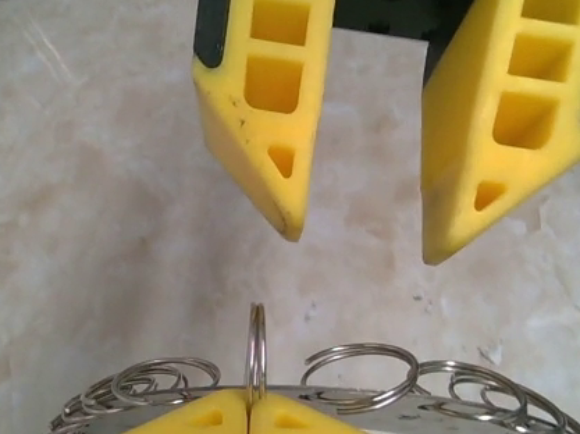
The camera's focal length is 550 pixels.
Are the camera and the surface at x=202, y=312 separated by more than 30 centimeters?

Yes.

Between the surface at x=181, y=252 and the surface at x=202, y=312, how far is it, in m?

0.057

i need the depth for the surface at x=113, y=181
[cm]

48.3

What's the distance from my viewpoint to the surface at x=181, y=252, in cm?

42.6

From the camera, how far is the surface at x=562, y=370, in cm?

32.7

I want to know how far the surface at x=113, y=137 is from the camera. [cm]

51.5

